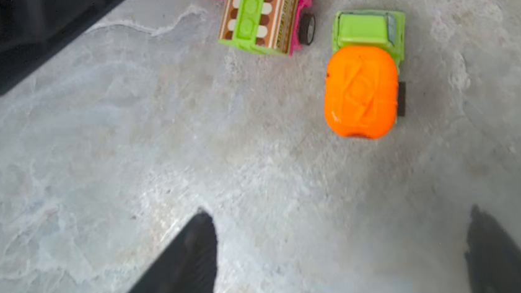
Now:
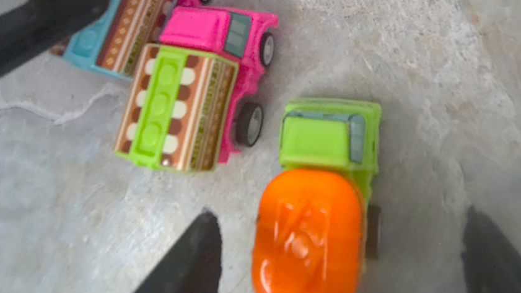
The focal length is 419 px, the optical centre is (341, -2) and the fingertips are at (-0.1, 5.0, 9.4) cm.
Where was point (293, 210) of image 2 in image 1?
[353, 68]
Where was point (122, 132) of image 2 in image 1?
[224, 27]
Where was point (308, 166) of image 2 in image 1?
[360, 43]
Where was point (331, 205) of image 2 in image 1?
[378, 65]
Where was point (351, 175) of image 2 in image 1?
[390, 50]
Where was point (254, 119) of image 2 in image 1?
[310, 25]
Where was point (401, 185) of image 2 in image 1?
[419, 70]
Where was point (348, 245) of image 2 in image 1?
[390, 90]
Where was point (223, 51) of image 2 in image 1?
out of view
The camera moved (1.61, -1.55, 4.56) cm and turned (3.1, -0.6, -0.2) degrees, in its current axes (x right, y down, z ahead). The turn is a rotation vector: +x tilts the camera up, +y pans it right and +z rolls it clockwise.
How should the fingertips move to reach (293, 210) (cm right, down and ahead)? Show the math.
In image 1: (353, 68)
Lens distortion: small
Corrected for the turn = (353, 68) rotated by (-3.1, 0.6, 0.2) degrees = (357, 92)
Shift in y = 92 - 210 = -118 px
Pixels from centre = 92 - (-2) = 94 px
Depth = (focal length * move down - pixels from centre * move ahead) / shift = (419 * (-1.55) - 94 * 4.56) / (-118) = (-649.45 - 428.64) / (-118) = -1078.09 / (-118) = 9.1 cm
Right of the camera: about -1.0 cm
Down from the camera: about 4.3 cm
From the fingertips = (right, down, depth) - fingertips = (-1.0, 4.3, 9.1) - (-0.1, 5.0, 9.4) = (-0.9, -0.7, -0.3) cm
Between the fingers? yes
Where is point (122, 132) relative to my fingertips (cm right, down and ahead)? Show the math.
In image 1: (224, 27)
Lens distortion: small
Corrected for the turn = (224, 27) rotated by (-3.1, 0.6, 0.2) degrees = (228, 49)
Shift in x = 228 - 122 = 106 px
Pixels from centre = 228 - 341 = -113 px
Depth = (focal length * move right - pixels from centre * move ahead) / shift = (419 * 1.61 - (-113) * 4.56) / 106 = (674.59 - (-515.28)) / 106 = 1189.87 / 106 = 11.2 cm
Right of the camera: about -5.8 cm
Down from the camera: about 3.4 cm
From the fingertips = (right, down, depth) - fingertips = (-5.8, 3.4, 11.2) - (-0.1, 5.0, 9.4) = (-5.7, -1.6, 1.8) cm
Between the fingers? no
